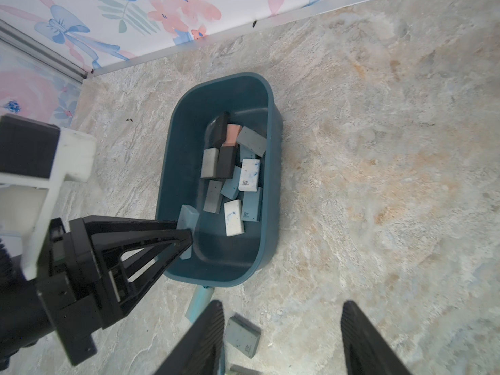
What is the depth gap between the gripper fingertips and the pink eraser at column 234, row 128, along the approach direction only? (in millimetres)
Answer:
285
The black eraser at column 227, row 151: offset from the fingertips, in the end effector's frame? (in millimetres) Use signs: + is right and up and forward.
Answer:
-85, -23, 256
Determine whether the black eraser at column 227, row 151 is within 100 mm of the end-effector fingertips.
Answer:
nope
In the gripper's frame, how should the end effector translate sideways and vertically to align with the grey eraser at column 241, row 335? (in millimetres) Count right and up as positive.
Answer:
-54, -194
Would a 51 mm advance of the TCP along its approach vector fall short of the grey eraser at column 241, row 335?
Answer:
yep
